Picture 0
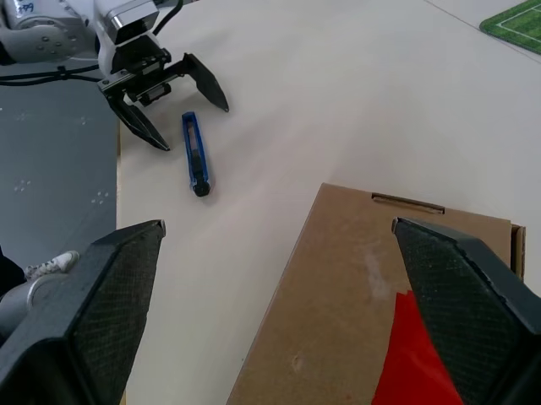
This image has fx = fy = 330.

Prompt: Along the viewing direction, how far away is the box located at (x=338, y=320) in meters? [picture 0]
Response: 0.137 m

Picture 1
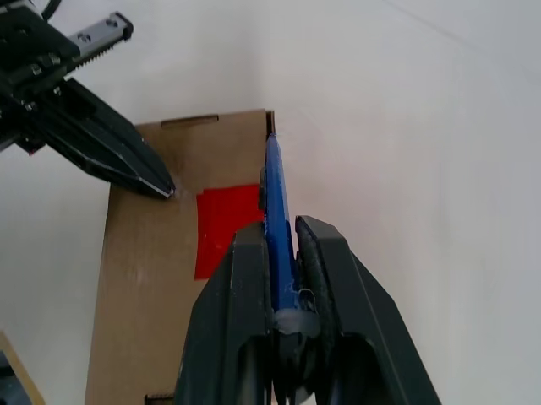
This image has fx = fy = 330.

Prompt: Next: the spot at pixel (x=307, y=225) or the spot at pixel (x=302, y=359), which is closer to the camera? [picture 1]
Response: The spot at pixel (x=302, y=359)

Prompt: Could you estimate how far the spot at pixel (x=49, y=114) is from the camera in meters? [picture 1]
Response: 0.155 m

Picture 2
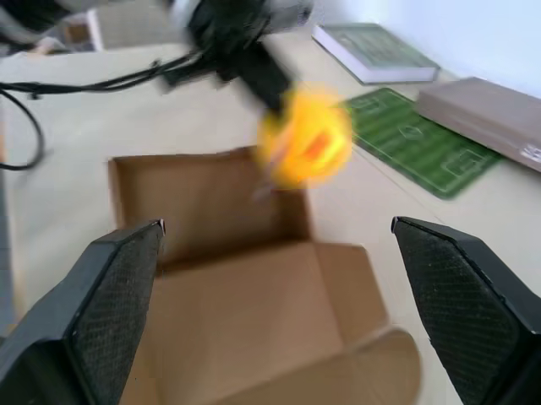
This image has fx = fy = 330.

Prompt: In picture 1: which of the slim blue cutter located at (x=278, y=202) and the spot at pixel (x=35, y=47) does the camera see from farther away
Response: The spot at pixel (x=35, y=47)

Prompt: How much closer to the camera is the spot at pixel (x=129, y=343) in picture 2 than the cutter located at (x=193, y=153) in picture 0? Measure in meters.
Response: 0.216 m

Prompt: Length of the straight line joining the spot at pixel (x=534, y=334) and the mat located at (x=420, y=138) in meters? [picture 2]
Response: 0.494 m

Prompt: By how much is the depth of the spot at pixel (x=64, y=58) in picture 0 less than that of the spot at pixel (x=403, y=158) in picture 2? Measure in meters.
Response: 0.115 m

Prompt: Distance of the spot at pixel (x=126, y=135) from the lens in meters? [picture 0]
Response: 0.334 m

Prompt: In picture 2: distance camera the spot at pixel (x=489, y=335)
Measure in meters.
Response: 0.061 m

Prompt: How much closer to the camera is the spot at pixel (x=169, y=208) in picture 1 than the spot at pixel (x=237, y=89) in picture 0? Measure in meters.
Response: 0.182 m

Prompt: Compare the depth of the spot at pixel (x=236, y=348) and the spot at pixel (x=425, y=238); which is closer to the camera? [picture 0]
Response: The spot at pixel (x=425, y=238)

